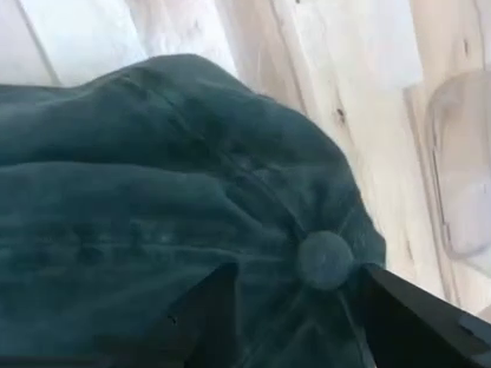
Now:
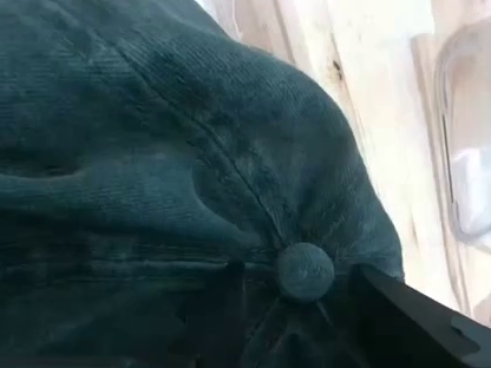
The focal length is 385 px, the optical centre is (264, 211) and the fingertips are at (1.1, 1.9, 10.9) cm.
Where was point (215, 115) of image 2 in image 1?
[236, 145]
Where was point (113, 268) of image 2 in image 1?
[159, 251]
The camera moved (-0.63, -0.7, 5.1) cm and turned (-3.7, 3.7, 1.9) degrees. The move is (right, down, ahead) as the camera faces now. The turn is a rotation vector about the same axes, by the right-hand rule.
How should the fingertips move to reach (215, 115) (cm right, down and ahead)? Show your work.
Same point in image 1: (236, 145)
Lens distortion: small
Without the rotation = (236, 145) rotated by (3.7, -3.7, -1.9) degrees = (208, 120)
Shift in x = 208 - 215 = -7 px, too small to triangulate
Estimated depth ≈ 10.1 cm
Right of the camera = (x - centre x) × depth / focal length = (215 - 264) × 10.1 / 385 = -1.3 cm
Down from the camera = (y - centre y) × depth / focal length = (115 - 211) × 10.1 / 385 = -2.5 cm
From the fingertips = (right, down, depth) - fingertips = (-1.3, -2.5, 10.1) - (1.1, 1.9, 10.9) = (-2.4, -4.4, -0.8) cm
Between the fingers? no
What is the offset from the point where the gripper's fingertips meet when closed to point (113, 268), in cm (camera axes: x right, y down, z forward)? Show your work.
Same point in image 1: (159, 251)
Lens distortion: small
Without the rotation = (159, 251) rotated by (3.7, -3.7, -1.9) degrees = (133, 230)
Shift in y = 230 - 268 = -38 px
Pixels from centre = 230 - 211 = 19 px
Depth = (focal length × move down - pixels from centre × move ahead) / shift = (385 × (-0.7) - 19 × 5.1) / (-38) = (-269.5 - 96.9) / (-38) = -366.4 / (-38) = 9.6 cm
Right of the camera = (x - centre x) × depth / focal length = (113 - 264) × 9.6 / 385 = -3.8 cm
Down from the camera = (y - centre y) × depth / focal length = (268 - 211) × 9.6 / 385 = 1.4 cm
From the fingertips = (right, down, depth) - fingertips = (-3.8, 1.4, 9.6) - (1.1, 1.9, 10.9) = (-4.9, -0.5, -1.3) cm
Between the fingers? maybe
